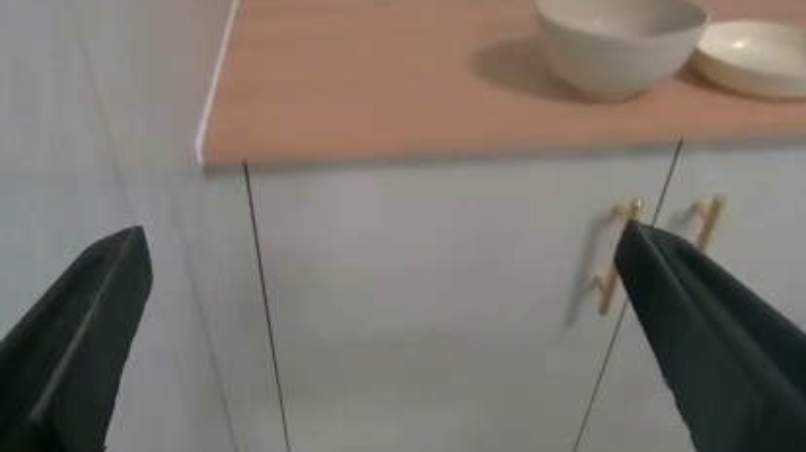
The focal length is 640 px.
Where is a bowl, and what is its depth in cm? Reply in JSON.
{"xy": [596, 55], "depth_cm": 52.4}
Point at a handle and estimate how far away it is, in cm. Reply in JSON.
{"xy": [707, 209], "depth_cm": 60.8}
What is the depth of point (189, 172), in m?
0.47
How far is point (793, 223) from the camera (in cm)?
62.5
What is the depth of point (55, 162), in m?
0.24
